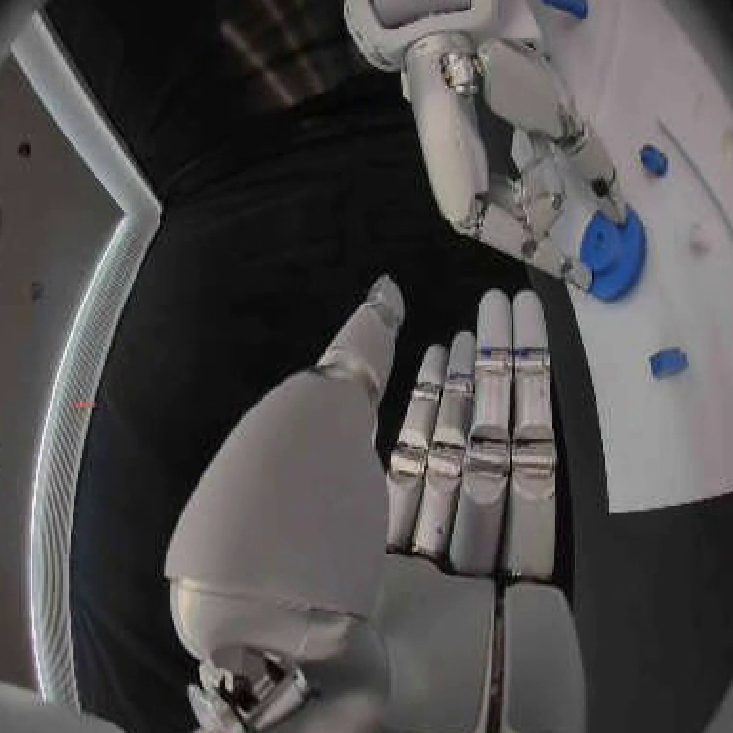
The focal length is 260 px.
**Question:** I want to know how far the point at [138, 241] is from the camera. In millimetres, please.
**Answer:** 1110

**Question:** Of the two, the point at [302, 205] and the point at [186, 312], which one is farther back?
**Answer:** point at [302, 205]

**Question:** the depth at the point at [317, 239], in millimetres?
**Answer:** 892

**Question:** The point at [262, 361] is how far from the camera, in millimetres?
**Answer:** 716

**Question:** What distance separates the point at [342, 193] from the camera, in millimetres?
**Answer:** 988

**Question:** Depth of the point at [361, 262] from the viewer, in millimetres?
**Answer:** 802

